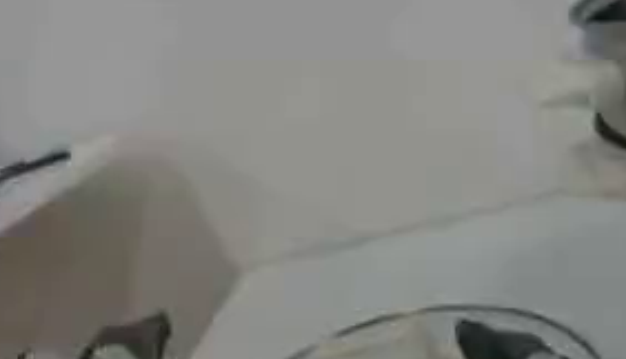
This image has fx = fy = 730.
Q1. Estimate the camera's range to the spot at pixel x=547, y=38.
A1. Roughly 72.7 centimetres.

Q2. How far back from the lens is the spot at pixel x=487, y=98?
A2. Approximately 75.9 centimetres.

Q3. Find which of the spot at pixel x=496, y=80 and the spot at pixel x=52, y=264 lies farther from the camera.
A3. Probably the spot at pixel x=52, y=264.

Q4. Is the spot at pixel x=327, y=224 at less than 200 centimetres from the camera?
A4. Yep

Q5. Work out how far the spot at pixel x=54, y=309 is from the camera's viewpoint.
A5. Close to 96.3 centimetres.

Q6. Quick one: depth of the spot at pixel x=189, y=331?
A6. 93.0 centimetres.

